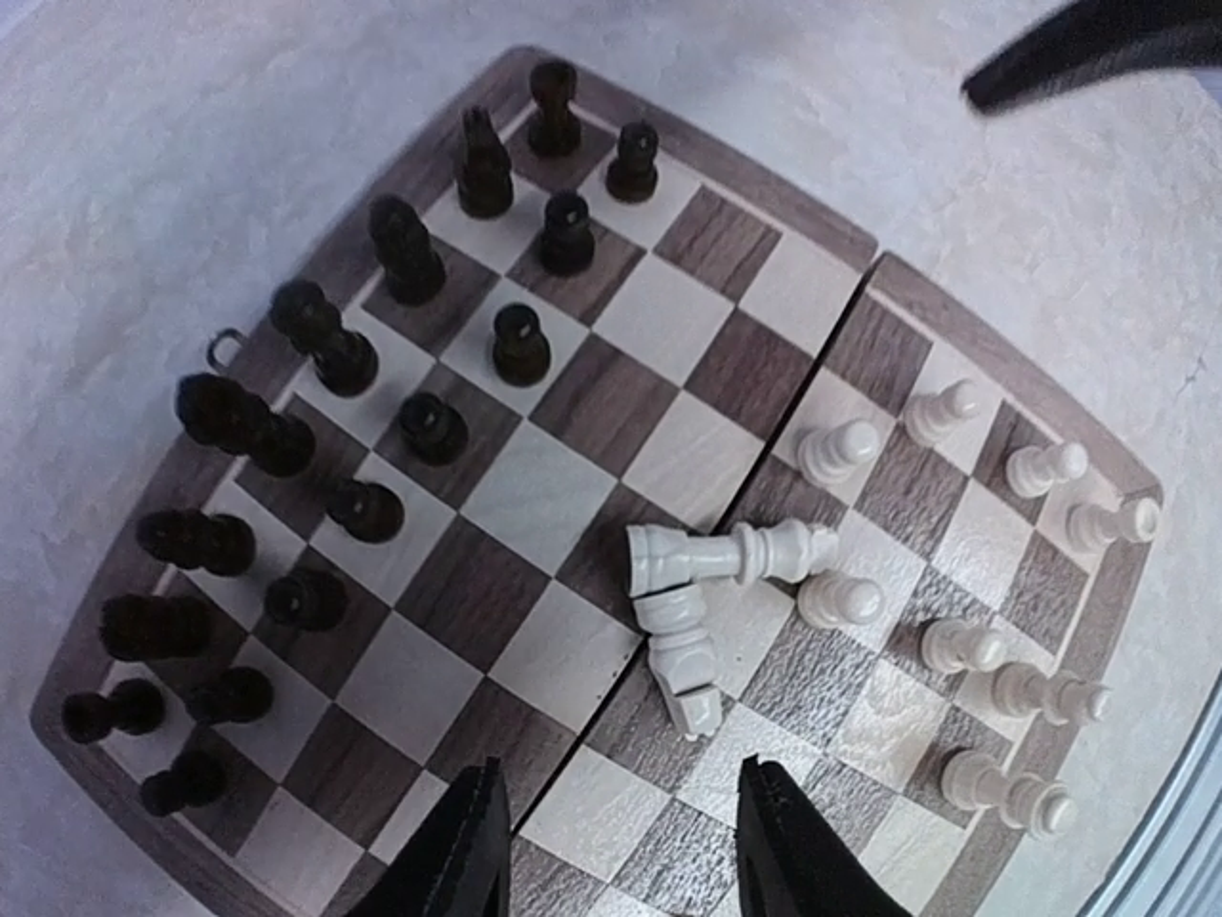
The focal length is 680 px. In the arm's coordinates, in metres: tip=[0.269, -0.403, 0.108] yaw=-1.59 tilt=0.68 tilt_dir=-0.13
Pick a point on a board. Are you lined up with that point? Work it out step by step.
Board: at (485, 639)
Where the gripper would land if it went straight down: (595, 721)
Error right in the picture ≈ -0.027 m
Error up in the picture ≈ 0.022 m
Picture right, in the arm's axes = (cos(yaw), sin(yaw)) = (cos(-1.59), sin(-1.59)) = (-0.019, -1.000)
Picture up, in the arm's axes = (-sin(yaw), cos(yaw)) = (1.000, -0.019)
Move = error right × picture right + error up × picture up = -0.027 × (-0.019, -1.000) + 0.022 × (1.000, -0.019) = (0.023, 0.027) m
Goal = tip + move = (0.269, -0.403) + (0.023, 0.027) = (0.292, -0.376) m
Distance to move = √(0.023² + 0.027²) = 0.035 m
Lined up (within 0.02 m)? 0.035 ≥ 0.02, so no
